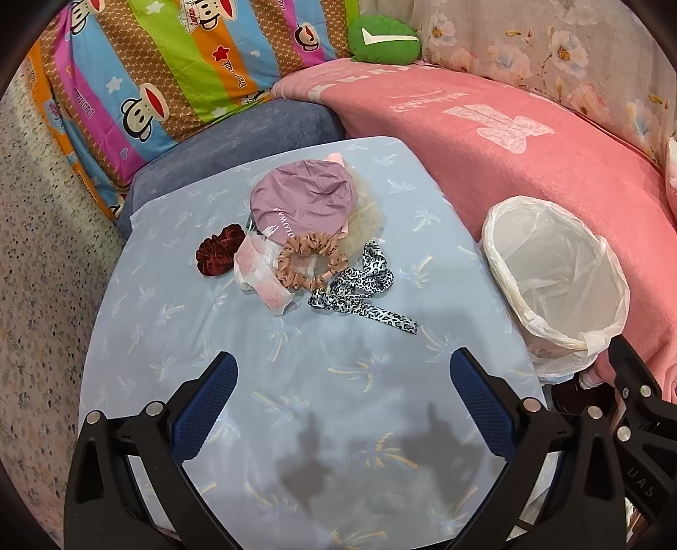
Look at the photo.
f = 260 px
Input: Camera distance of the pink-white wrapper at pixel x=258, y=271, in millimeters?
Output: 284 mm
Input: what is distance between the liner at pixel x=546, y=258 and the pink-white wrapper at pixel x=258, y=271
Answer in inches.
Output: 18.9 in
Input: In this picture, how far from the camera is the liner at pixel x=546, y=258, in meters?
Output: 0.375 m
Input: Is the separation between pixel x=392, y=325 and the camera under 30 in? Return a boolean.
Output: True
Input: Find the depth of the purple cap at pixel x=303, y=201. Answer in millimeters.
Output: 308 mm
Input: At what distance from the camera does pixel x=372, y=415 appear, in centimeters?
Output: 21.3 cm
